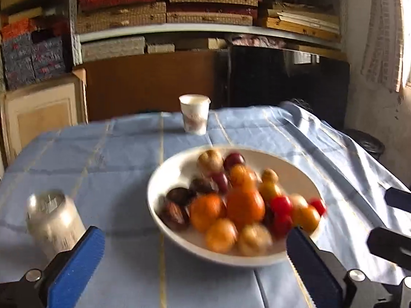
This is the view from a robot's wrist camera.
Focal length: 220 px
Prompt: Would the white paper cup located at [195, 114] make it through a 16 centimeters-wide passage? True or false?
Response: True.

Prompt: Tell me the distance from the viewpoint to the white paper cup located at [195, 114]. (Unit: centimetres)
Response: 52 centimeters.

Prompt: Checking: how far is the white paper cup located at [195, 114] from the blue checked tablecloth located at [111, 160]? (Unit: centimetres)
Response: 22 centimeters.

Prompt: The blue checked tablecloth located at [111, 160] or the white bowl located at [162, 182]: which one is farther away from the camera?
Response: The blue checked tablecloth.

